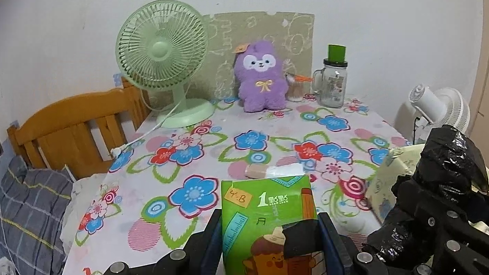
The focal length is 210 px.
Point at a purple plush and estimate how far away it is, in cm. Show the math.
Pixel: (262, 78)
Edge pixels: (237, 80), (283, 73)
Size in pixels = √((283 - 237)² + (80 - 73)²) = 47 px
Real size ≈ 13.2 cm
Distance = focal length × real size / size in pixels = 210 × 13.2 / 47 = 59.0 cm
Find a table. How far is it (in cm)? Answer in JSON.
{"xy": [198, 168], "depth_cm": 37.8}
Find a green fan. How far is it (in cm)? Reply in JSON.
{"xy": [163, 57], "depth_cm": 37.2}
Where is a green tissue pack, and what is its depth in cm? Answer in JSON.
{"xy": [272, 230], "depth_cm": 10.1}
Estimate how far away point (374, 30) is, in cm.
60.3
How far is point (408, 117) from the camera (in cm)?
84.8
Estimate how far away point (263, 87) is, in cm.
54.9
